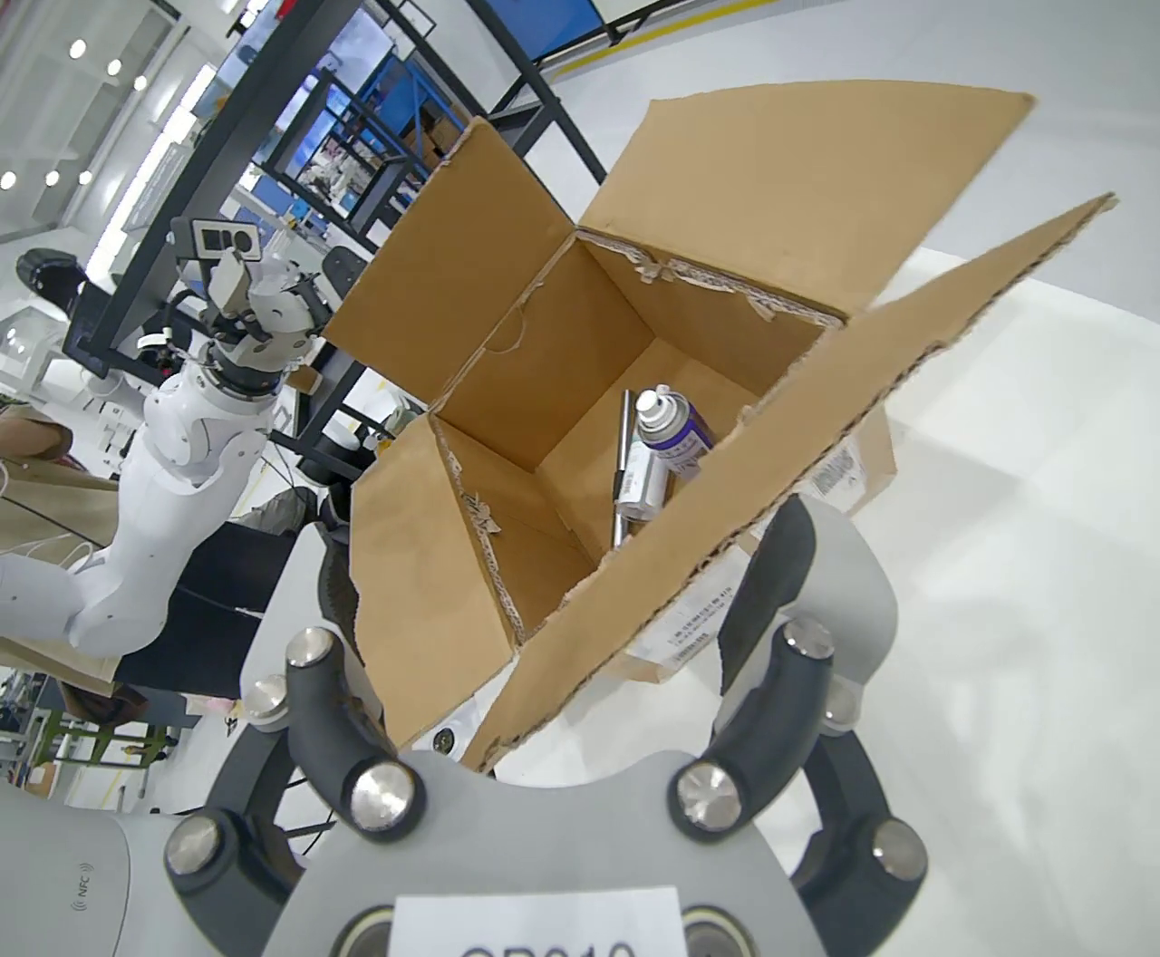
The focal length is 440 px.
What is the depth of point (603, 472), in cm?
47.6
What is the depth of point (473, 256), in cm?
39.7
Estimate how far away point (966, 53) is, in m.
1.132
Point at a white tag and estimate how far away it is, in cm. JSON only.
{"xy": [602, 922], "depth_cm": 4.9}
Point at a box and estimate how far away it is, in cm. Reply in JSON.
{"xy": [735, 290], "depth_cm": 25.9}
